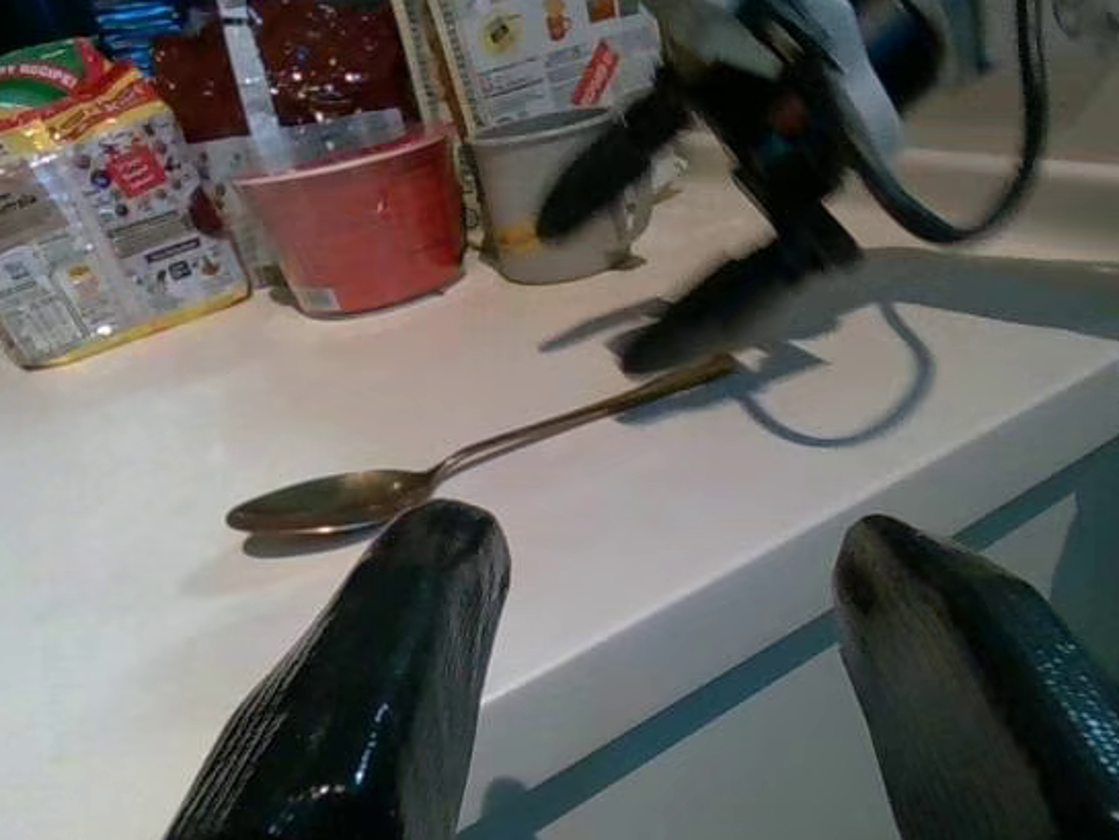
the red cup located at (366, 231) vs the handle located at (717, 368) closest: handle
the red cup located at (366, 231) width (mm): 105
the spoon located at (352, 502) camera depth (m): 0.28
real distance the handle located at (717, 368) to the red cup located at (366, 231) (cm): 23
